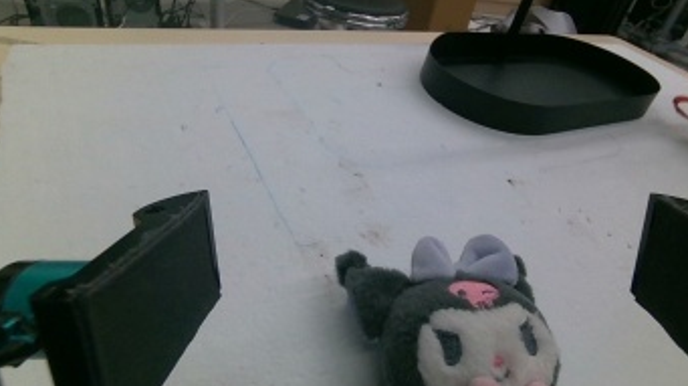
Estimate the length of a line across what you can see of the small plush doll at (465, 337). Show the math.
Real span ≈ 6.0 cm
Opposite edges: (382, 353), (545, 323)
Span in pixels = √((545 − 382)² + (353 − 323)²) = 166 px
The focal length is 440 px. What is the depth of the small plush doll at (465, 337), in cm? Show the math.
Depth = focal length × real span / span in pixels = 440 × 6.0 / 166 = 15.9 cm
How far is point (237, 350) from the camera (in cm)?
18.0
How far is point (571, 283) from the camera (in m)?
0.252
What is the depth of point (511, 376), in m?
0.144
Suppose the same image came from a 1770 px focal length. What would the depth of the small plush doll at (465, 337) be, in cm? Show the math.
Depth = focal length × real span / span in pixels = 1770 × 6.0 / 166 = 64.0 cm
